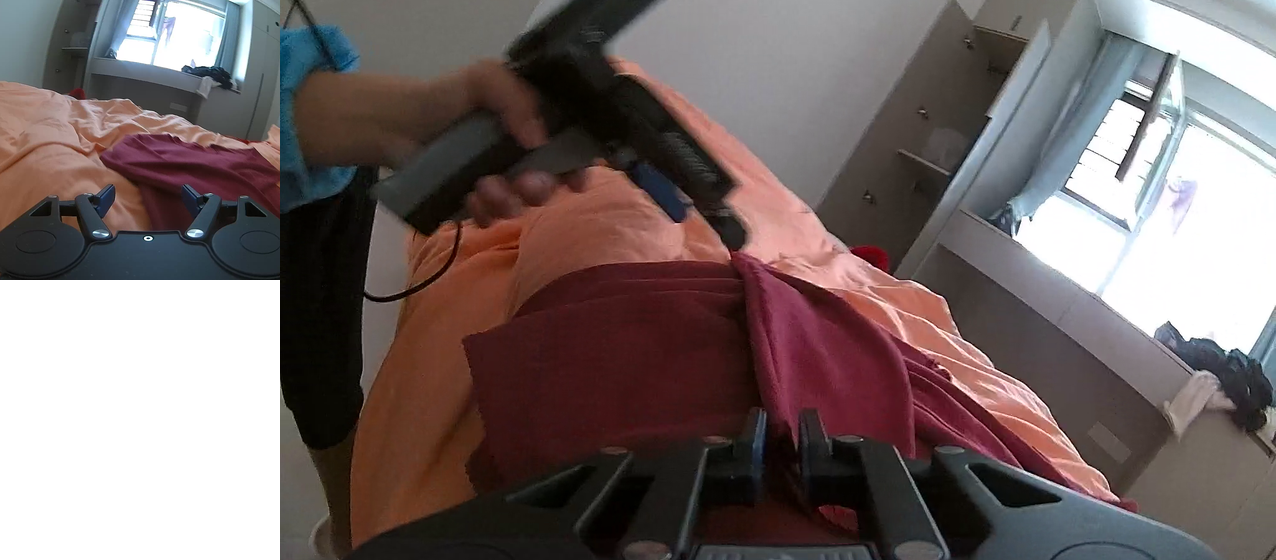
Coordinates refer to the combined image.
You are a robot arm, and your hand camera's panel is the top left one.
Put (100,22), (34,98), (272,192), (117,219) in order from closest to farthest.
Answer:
(117,219)
(272,192)
(34,98)
(100,22)

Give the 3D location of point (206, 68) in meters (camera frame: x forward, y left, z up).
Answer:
(1.655, -0.766, 0.852)

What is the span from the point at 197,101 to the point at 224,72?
511mm

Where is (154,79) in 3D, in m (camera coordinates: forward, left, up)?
(1.718, -0.156, 0.678)

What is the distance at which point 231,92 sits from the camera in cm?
162.1

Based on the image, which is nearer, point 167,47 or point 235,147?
point 235,147

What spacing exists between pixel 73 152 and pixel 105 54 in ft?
6.70

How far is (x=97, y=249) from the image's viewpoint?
5.1 centimetres

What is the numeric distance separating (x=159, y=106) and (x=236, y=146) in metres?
1.77

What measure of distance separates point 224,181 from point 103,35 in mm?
2126

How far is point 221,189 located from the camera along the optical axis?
0.20 metres

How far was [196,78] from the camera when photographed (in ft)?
5.40

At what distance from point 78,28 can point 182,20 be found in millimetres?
1689

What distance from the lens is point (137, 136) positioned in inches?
17.79

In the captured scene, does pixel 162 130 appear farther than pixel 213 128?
No

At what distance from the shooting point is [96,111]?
26.08 inches

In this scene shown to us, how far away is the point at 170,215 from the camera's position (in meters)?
0.16

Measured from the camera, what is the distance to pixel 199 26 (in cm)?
210.1

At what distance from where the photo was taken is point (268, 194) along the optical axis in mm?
210

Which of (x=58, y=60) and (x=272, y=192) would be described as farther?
(x=58, y=60)

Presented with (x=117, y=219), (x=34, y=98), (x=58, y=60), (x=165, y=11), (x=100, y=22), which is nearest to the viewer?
(x=117, y=219)

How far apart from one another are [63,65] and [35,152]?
7.064 ft

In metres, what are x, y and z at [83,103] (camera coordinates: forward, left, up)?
(0.740, 0.275, 0.181)
